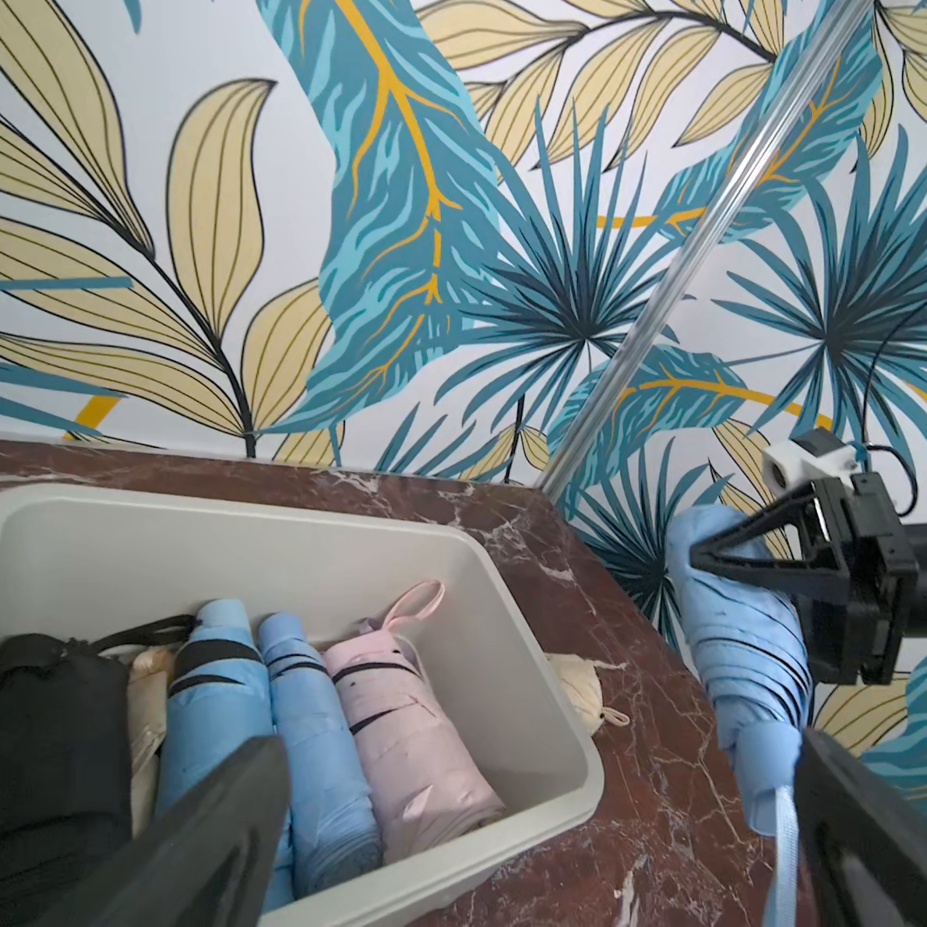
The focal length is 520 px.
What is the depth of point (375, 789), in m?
0.295
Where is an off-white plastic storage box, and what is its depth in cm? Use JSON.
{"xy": [71, 562], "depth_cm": 27.2}
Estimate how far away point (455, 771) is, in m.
0.300
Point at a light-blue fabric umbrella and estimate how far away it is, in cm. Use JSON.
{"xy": [741, 626], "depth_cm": 26.2}
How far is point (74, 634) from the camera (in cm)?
29.6
